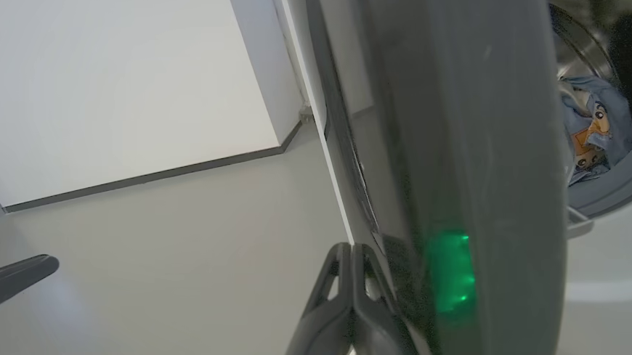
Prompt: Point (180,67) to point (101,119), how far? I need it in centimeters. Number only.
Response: 48.8

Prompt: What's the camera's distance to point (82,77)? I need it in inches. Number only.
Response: 62.5

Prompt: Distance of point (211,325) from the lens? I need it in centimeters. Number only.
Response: 75.2

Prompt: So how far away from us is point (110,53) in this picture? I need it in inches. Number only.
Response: 59.3

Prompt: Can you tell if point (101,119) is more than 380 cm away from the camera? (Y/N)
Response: N

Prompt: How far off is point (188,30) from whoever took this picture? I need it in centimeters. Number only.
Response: 141.9

